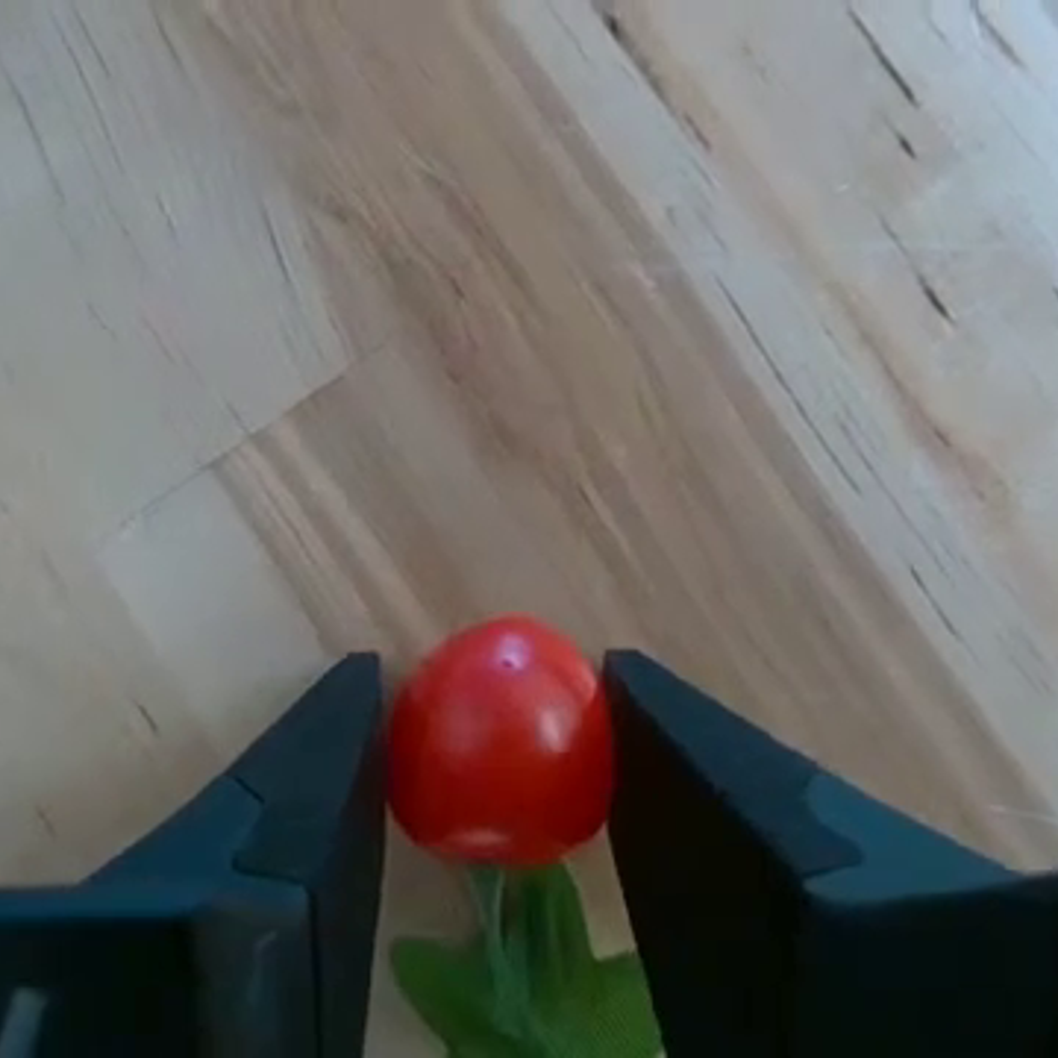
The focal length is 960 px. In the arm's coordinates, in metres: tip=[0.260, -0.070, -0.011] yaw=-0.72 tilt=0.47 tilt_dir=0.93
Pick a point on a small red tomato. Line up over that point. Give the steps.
Small red tomato: at (501, 750)
Spot straight below the gripper: (501, 696)
Offset right in the image ~ -0.001 m
Offset up in the image ~ -0.005 m
Image right, in the arm's axes = (cos(yaw), sin(yaw)) = (cos(-0.72), sin(-0.72)) = (0.752, -0.659)
Image up, in the arm's axes = (-sin(yaw), cos(yaw)) = (0.659, 0.752)
Move = offset right * image right + offset up * image up = -0.001 * (0.752, -0.659) + (-0.005) * (0.659, 0.752) = (-0.004, -0.003) m
New position = tip + move = (0.260, -0.070) + (-0.004, -0.003) = (0.256, -0.073) m
Length of the move = sqrt((-0.004)**2 + (-0.003)**2) = 0.005 m
Already lined up (within 0.02 m)? 0.005 < 0.02, so yes
